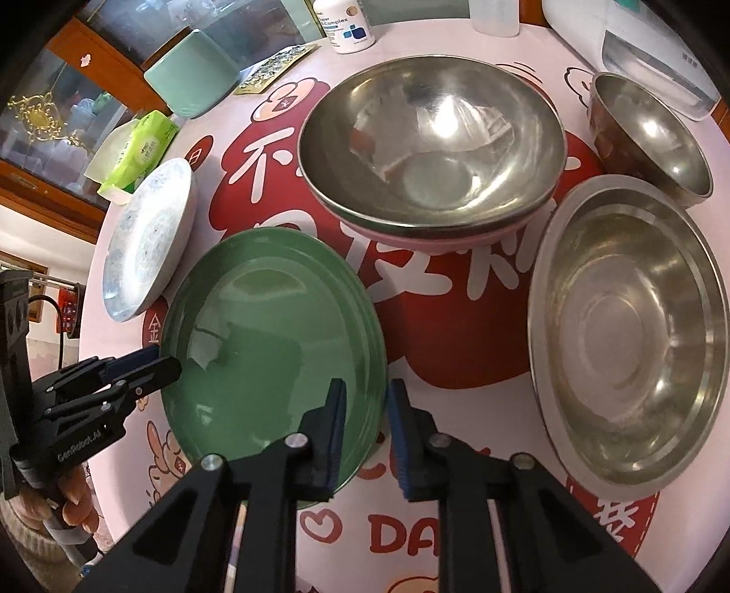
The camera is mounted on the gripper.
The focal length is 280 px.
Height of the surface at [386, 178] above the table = 35 millimetres
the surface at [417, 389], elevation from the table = 0 millimetres
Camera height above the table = 147 millimetres
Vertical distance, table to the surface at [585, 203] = 49 millimetres
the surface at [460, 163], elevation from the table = 34 millimetres
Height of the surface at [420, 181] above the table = 30 millimetres
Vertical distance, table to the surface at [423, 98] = 53 millimetres
